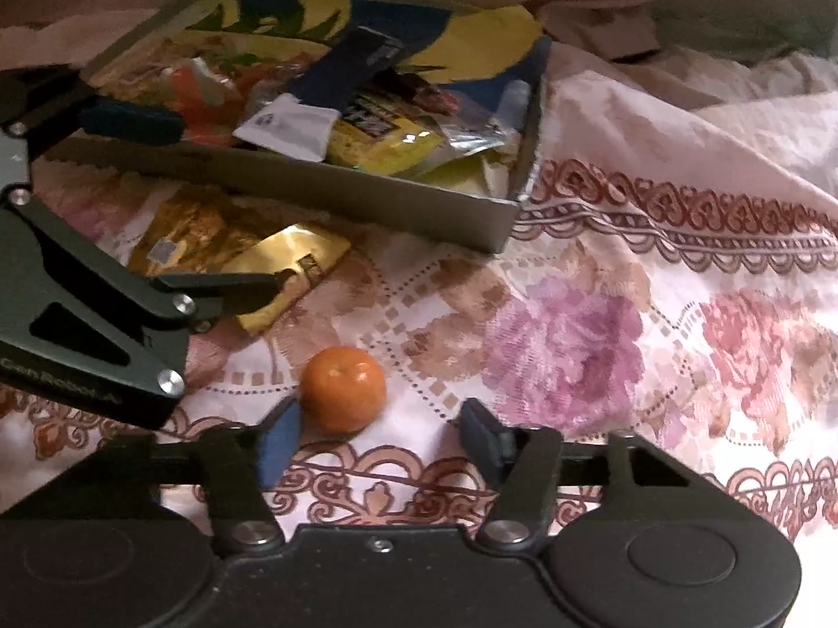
> How far away from the viewer does the yellow packet near (306, 251) sit, in inches? A rough figure will do.
8 inches
> what is distance between the small orange near (342, 386) and the yellow packet near (306, 251)
Measure in inches. A rough figure will do.
3 inches
